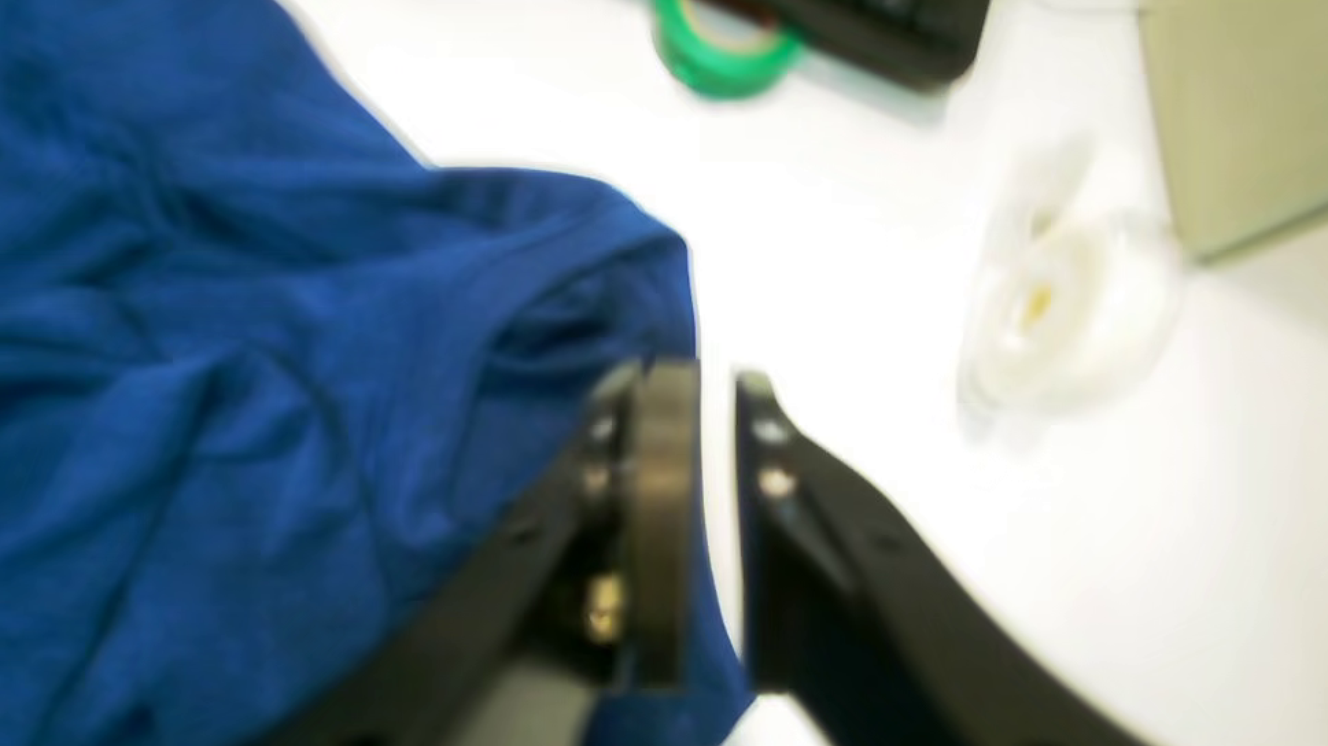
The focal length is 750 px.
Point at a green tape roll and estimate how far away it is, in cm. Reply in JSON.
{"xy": [727, 66], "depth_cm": 23.7}
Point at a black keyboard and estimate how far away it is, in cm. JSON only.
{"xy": [903, 29], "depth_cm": 24.3}
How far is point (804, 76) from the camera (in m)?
0.252
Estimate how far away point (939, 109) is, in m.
0.262
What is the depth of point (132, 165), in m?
0.182
